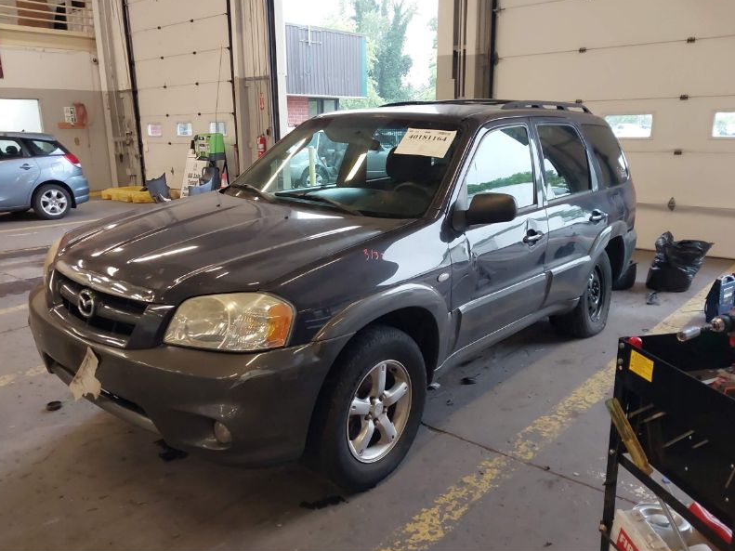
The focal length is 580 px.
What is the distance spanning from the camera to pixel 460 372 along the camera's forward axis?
12.6 feet

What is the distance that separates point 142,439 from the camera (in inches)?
118

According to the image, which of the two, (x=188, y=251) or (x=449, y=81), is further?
(x=449, y=81)

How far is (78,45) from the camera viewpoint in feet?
46.1

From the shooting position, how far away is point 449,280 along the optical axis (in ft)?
9.04

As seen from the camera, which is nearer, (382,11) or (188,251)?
(188,251)

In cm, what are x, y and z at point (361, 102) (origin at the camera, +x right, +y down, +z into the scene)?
(-27, -851, 2864)

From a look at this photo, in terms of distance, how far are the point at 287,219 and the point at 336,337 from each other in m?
0.79

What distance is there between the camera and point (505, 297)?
317 centimetres

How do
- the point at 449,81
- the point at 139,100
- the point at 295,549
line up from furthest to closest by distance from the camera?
the point at 139,100 > the point at 449,81 > the point at 295,549

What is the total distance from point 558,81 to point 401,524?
7.33 meters

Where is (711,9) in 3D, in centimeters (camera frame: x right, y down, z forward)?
(403, -311, 680)

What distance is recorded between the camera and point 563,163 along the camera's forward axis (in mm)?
3758

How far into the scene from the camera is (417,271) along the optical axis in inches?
101

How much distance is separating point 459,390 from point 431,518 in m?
1.22

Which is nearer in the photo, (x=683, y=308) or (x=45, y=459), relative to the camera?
(x=45, y=459)

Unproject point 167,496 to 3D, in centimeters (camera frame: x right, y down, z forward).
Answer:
(-87, 96, 255)

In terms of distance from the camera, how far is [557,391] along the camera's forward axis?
358 centimetres

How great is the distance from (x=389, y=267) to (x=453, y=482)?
105cm

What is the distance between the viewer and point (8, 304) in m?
5.28

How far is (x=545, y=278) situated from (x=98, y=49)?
14.2 metres

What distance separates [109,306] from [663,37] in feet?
24.4

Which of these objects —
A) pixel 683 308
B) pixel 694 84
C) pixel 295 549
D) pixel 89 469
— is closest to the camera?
pixel 295 549
